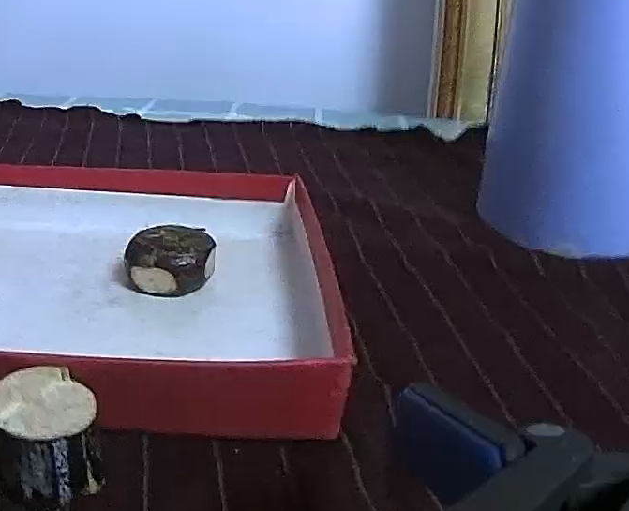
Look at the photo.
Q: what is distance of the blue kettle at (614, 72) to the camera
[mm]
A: 377 millimeters
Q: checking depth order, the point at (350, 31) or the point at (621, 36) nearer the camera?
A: The point at (621, 36)
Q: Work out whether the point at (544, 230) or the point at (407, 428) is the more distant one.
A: The point at (544, 230)
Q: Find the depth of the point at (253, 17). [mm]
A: 918 millimeters
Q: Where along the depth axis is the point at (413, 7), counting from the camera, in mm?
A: 891 millimeters
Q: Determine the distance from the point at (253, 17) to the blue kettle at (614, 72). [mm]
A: 640 millimeters
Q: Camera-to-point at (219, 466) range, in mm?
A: 219 millimeters
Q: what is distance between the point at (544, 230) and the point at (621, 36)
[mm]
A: 126 millimeters
